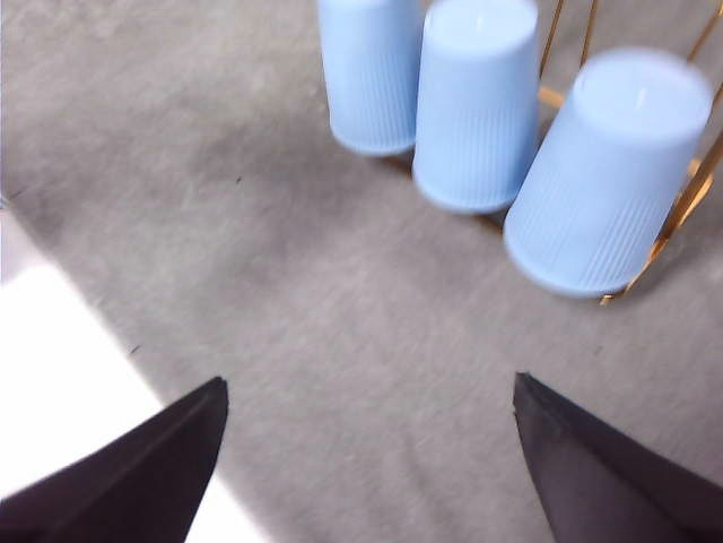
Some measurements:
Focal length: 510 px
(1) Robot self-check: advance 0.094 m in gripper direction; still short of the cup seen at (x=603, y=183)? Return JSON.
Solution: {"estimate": true}
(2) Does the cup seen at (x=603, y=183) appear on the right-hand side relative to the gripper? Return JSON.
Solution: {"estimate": true}
